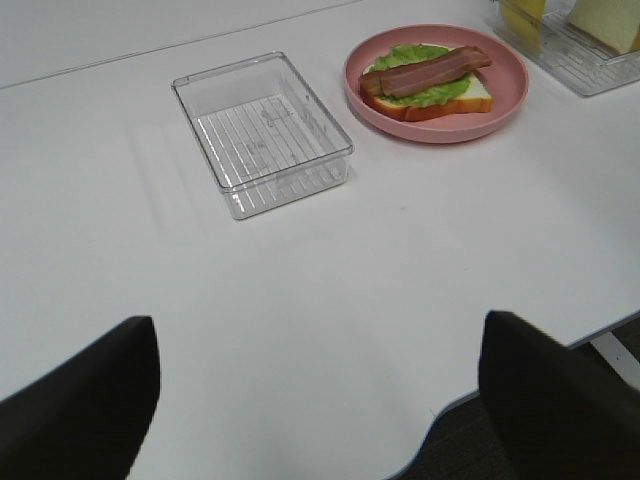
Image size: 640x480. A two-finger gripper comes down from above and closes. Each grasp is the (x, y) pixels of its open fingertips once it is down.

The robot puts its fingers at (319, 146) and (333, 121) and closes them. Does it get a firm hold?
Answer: No

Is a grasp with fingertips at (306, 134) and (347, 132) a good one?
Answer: Yes

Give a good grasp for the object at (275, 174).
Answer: [[193, 160], [213, 153]]

